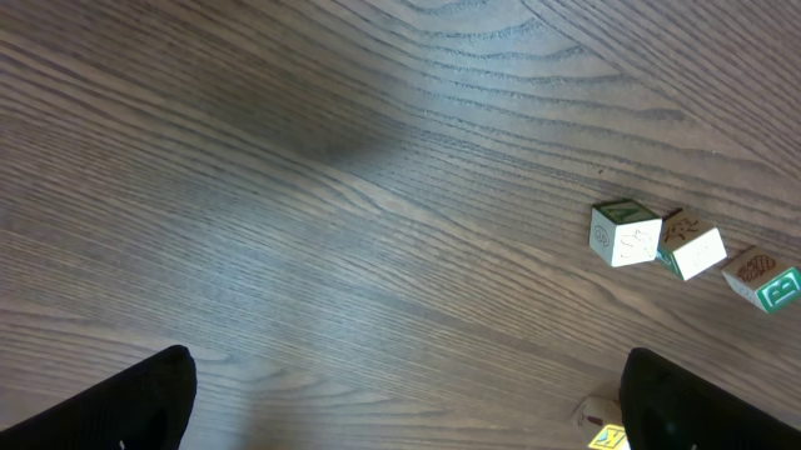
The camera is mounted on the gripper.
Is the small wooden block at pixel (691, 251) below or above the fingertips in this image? Above.
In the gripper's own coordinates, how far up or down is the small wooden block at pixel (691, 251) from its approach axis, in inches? Down by 2.3in.
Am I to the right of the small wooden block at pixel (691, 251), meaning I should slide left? No.
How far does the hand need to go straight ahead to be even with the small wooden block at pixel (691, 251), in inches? 6.1in.
